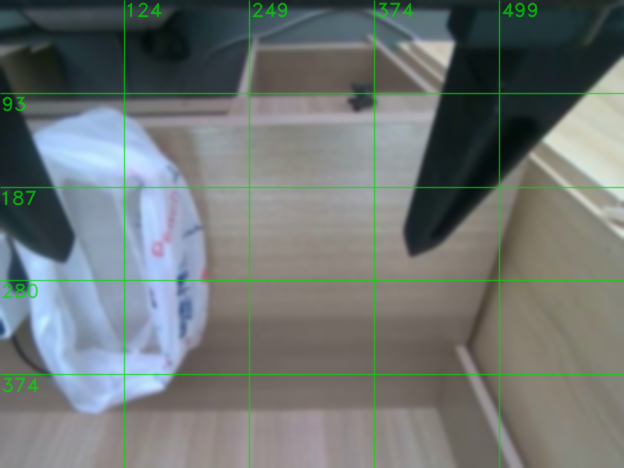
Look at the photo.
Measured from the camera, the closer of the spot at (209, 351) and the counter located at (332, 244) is the counter located at (332, 244).
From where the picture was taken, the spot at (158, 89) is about 1.085m away.
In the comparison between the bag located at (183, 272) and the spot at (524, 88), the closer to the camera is the spot at (524, 88).
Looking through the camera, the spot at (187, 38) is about 1.020m away.
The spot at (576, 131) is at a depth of 0.538m.
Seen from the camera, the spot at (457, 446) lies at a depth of 0.633m.
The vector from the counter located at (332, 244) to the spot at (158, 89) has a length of 0.810m.
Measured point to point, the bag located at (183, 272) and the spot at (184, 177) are 0.102m apart.
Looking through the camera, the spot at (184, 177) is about 0.453m away.
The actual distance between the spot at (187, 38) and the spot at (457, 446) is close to 1.012m.
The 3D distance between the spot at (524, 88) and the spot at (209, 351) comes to 0.600m.
